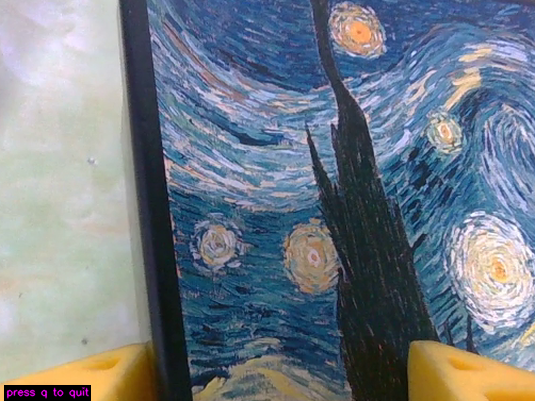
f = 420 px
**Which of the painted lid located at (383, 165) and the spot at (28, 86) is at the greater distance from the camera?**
the spot at (28, 86)

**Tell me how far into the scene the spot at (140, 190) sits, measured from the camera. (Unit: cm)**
8.3 cm

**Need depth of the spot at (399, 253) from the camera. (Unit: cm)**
9.7 cm

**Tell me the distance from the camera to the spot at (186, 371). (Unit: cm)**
7.8 cm

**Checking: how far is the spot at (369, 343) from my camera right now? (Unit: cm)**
9.0 cm

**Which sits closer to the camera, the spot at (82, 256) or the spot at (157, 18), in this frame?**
the spot at (157, 18)

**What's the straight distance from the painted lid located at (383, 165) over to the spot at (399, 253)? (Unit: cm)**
2.1 cm

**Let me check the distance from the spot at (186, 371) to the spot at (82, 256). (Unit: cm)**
9.1 cm

